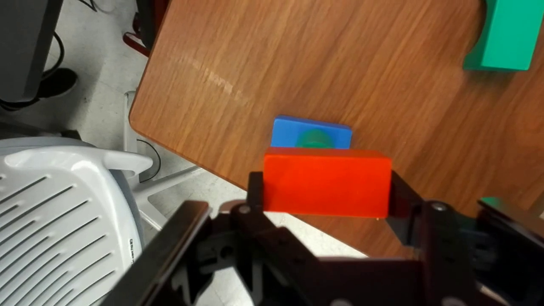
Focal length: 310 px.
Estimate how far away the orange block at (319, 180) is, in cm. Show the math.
Actual span: about 5.9 cm
Edges: (263, 178), (389, 184)
Span in pixels = sqrt((389 - 263)^2 + (184 - 178)^2) = 126 px
Distance from the camera = focal length * actual span / span in pixels = 310 * 5.9 / 126 = 14.5 cm
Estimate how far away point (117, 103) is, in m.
1.108
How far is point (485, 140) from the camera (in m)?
0.238
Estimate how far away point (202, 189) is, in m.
1.114
